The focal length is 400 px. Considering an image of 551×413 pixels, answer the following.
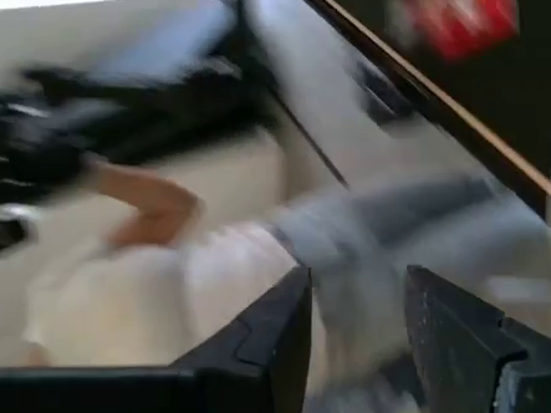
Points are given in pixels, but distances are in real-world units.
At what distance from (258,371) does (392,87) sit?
362mm

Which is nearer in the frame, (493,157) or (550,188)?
(550,188)

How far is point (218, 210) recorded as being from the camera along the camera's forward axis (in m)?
3.13

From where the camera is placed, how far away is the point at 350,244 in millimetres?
698

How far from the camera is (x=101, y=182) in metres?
0.67

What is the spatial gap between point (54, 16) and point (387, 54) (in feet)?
8.28

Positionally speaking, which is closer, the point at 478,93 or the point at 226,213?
the point at 478,93

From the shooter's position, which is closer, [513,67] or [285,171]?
[513,67]

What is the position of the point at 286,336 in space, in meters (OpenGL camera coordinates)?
(0.002, -0.022, -0.067)

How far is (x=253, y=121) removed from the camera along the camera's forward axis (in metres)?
3.13

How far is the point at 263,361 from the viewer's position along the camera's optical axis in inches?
2.31

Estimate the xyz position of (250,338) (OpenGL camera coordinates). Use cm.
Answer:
(-0.4, -2.1, -6.5)

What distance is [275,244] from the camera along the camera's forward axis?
27.08 inches

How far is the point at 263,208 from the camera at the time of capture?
3.23m

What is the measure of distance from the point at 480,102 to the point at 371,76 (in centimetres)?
11.6

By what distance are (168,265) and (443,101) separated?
499mm

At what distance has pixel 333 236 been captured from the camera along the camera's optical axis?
0.71m

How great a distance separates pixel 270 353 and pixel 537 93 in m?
0.29

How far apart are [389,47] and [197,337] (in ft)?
1.60

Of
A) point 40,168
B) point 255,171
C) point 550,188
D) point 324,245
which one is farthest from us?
point 255,171

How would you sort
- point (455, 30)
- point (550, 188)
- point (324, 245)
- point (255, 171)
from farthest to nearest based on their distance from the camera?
1. point (255, 171)
2. point (324, 245)
3. point (455, 30)
4. point (550, 188)

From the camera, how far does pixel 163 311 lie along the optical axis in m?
0.64

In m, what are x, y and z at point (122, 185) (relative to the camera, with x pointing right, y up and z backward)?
(-0.245, 0.033, -0.689)
